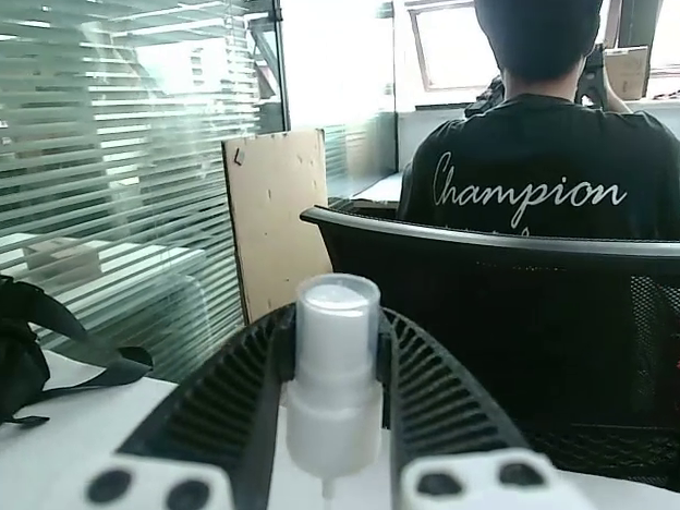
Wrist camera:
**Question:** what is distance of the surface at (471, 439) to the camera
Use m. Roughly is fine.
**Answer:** The depth is 0.09 m.

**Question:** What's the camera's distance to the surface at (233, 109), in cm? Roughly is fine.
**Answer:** Looks like 111 cm.

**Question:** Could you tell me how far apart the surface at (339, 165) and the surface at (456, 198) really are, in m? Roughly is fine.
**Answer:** Close to 0.92 m.

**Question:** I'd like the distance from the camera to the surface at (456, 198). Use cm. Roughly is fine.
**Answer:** Roughly 74 cm from the viewpoint.

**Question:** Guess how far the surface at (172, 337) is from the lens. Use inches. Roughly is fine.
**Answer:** 40 in from the camera.

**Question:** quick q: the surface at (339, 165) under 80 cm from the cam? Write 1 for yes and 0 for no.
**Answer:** 0

